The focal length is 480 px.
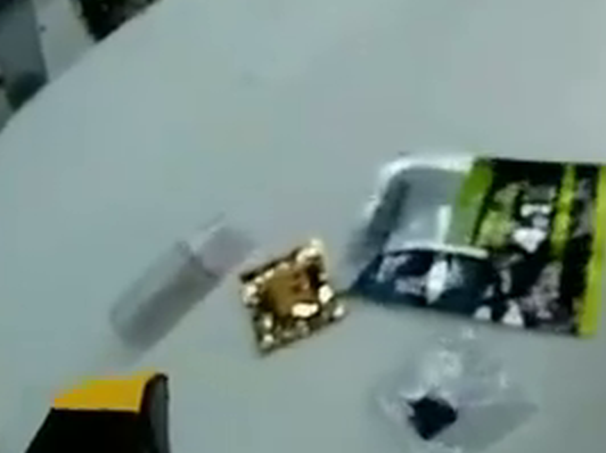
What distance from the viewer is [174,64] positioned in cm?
64.4

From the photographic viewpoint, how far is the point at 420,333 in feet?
0.85

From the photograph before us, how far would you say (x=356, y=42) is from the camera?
47.8cm

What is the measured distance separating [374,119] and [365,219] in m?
0.10

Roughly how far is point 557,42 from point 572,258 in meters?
0.23

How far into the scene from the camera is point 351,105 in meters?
0.41

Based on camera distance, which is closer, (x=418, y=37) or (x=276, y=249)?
(x=276, y=249)

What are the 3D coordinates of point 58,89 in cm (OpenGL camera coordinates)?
(-50.7, 23.6, -85.0)

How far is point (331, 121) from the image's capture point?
409 mm

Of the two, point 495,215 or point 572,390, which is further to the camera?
point 495,215

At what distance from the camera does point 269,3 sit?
0.65 meters

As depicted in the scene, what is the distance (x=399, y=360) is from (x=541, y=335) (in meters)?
0.08

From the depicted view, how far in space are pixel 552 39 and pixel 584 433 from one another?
13.06 inches

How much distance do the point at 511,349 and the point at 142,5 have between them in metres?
3.82

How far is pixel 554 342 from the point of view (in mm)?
219

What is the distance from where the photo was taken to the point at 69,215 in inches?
20.23

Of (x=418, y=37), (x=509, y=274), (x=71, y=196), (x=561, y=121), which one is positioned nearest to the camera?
(x=509, y=274)

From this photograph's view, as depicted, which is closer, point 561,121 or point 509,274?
point 509,274

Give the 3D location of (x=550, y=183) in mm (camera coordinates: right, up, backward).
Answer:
(154, 26, -273)

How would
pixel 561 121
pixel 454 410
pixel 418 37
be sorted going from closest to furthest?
pixel 454 410 → pixel 561 121 → pixel 418 37

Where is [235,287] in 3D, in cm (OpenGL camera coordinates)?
(-4.9, -4.3, -34.0)

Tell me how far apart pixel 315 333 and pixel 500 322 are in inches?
4.31

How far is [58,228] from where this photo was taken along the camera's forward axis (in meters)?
0.51
